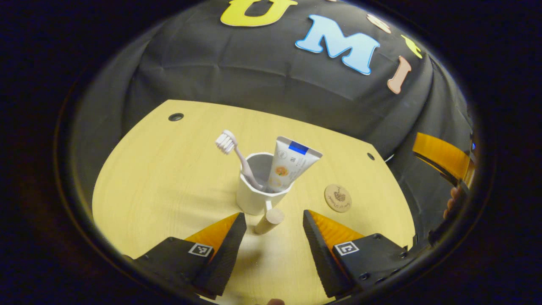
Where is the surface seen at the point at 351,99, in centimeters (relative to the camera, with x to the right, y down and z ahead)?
(44.3, -35.1, 59.1)

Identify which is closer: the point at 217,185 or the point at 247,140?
the point at 217,185

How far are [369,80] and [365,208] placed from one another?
0.73m

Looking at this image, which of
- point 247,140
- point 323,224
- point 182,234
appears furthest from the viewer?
point 247,140

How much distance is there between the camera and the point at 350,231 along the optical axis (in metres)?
0.08

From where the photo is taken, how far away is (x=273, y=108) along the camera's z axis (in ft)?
2.19

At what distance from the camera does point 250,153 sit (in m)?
0.37

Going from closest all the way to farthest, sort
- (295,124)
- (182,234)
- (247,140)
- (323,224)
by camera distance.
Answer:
(323,224)
(182,234)
(247,140)
(295,124)

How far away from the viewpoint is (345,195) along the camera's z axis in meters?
0.34

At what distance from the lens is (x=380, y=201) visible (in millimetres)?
359

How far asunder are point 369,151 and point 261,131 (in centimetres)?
67.2

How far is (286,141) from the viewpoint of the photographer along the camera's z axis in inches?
5.45

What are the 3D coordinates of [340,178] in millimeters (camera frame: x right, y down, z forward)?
(228, 86, 397)

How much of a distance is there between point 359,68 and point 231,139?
0.79m

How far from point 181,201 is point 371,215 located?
0.52 metres

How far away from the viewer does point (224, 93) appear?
607 millimetres

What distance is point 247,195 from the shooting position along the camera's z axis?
18.3 centimetres

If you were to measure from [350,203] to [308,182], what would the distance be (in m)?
0.15

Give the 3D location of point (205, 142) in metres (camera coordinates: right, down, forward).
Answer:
(-0.186, -0.042, 0.350)

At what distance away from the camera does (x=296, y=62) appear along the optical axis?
488 millimetres

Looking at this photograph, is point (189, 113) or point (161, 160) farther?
point (189, 113)

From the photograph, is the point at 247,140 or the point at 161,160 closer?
the point at 161,160

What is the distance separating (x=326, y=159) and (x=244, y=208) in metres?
0.35
